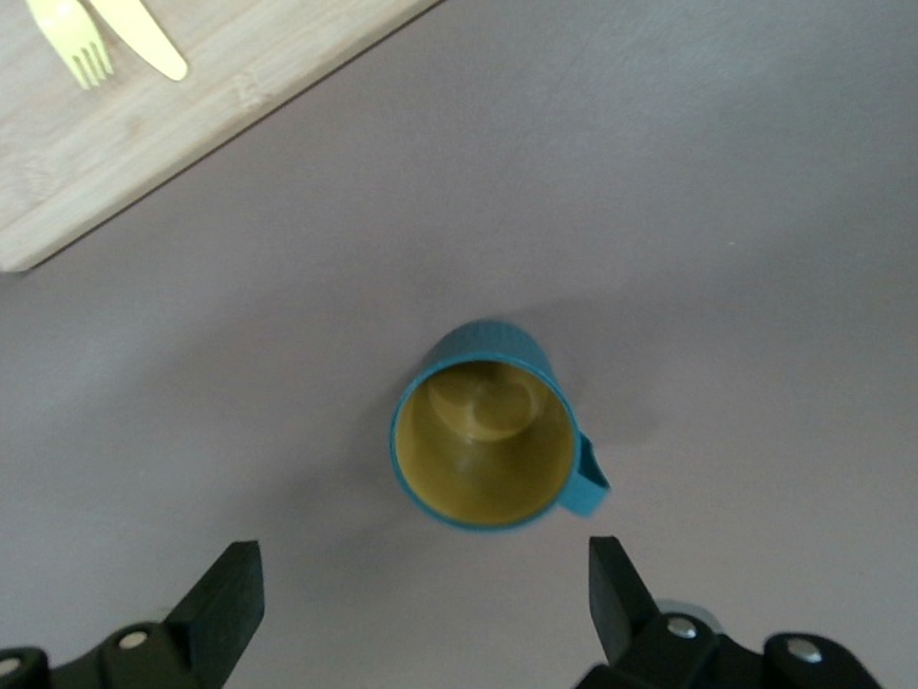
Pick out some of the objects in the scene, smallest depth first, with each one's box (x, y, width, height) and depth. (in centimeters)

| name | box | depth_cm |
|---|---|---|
| yellow fork | [26, 0, 87, 89] | 27.0 |
| wooden cutting board | [0, 0, 439, 271] | 29.8 |
| blue mug | [390, 320, 220, 210] | 33.0 |

